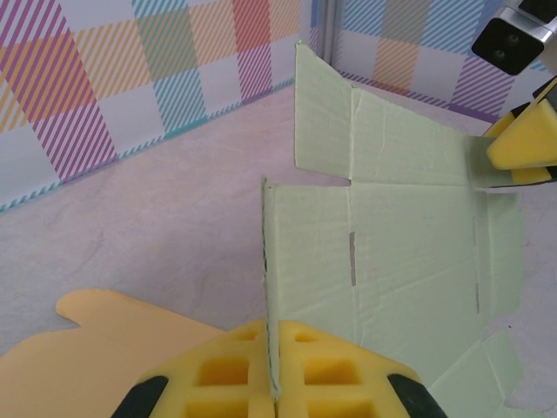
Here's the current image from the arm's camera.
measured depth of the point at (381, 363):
6.7 centimetres
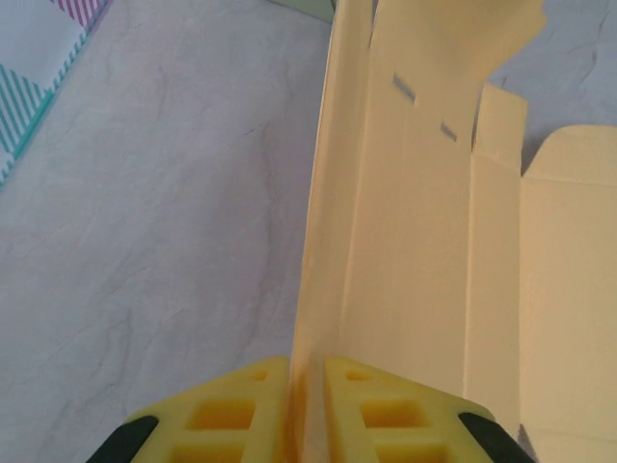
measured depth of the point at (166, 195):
34.6 centimetres
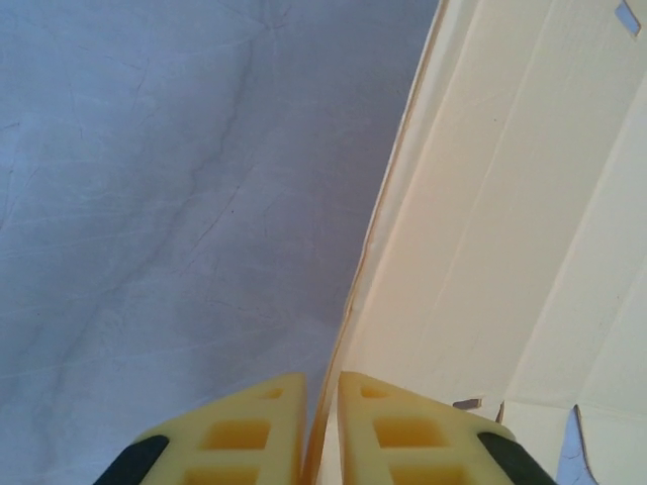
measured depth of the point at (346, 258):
16.7 centimetres
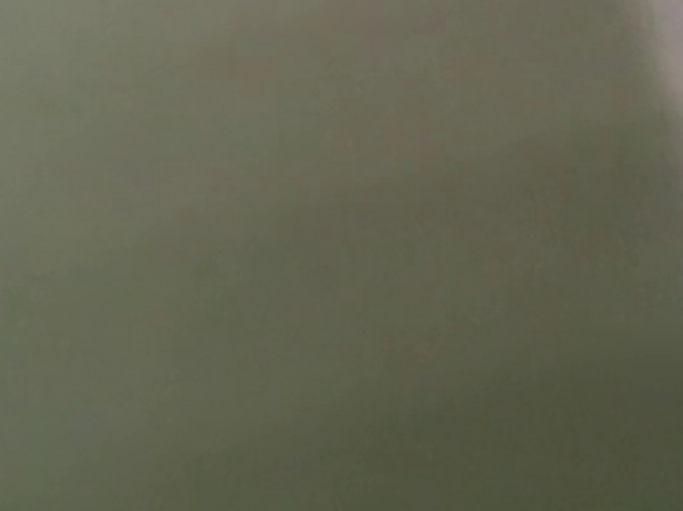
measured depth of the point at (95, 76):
6.2 centimetres
